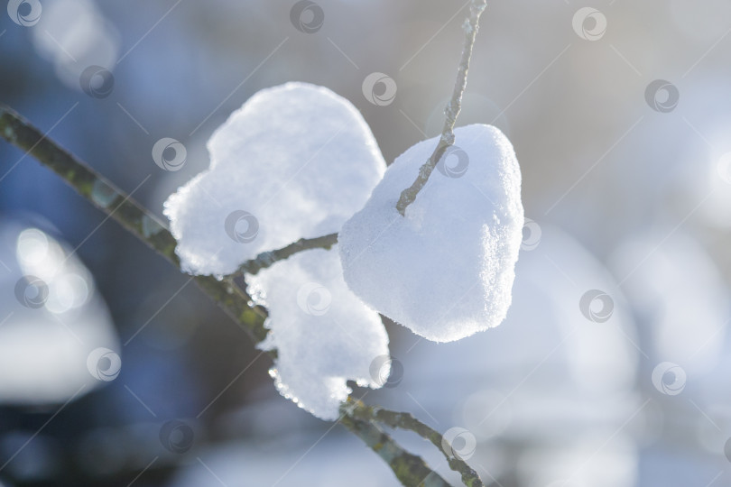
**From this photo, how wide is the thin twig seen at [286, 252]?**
approximately 0.004 meters

